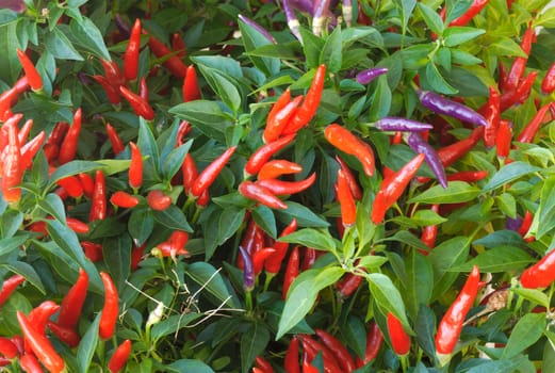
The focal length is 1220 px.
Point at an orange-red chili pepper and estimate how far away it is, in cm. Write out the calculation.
Location: (308, 102)
Edge pixels: (290, 133), (325, 65)
Size in the image = √((325 - 290)² + (133 - 65)²) = 76 px
Real size ≈ 4.4 cm
Depth = focal length × real size / size in the image = 1220 × 4.4 / 76 = 70.6 cm
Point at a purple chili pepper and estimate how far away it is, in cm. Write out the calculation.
Location: (450, 108)
Edge pixels: (417, 93), (487, 124)
Size in the image = √((487 - 417)² + (124 - 93)²) = 77 px
Real size ≈ 4.7 cm
Depth = focal length × real size / size in the image = 1220 × 4.7 / 77 = 74.5 cm
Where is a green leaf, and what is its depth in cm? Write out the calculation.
Location: (498, 260)
Edge pixels: (451, 270), (529, 256)
Size in the image = √((529 - 451)² + (270 - 256)²) = 79 px
Real size ≈ 4.7 cm
Depth = focal length × real size / size in the image = 1220 × 4.7 / 79 = 72.6 cm
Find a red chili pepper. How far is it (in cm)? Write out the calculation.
Location: (457, 314)
Edge pixels: (439, 353), (477, 268)
Size in the image = √((477 - 439)² + (353 - 268)²) = 93 px
Real size ≈ 5.3 cm
Depth = focal length × real size / size in the image = 1220 × 5.3 / 93 = 69.5 cm
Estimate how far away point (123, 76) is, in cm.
83.4
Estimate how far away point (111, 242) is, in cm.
73.0
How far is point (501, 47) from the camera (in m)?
0.831
